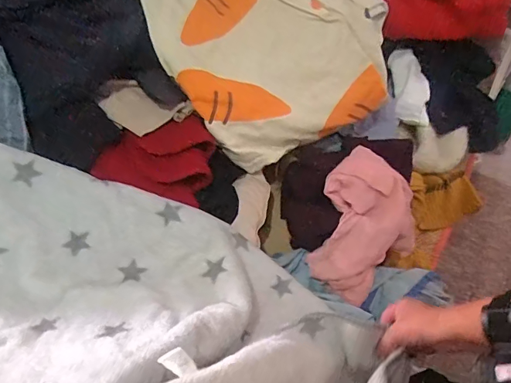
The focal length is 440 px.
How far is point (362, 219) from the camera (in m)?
0.733
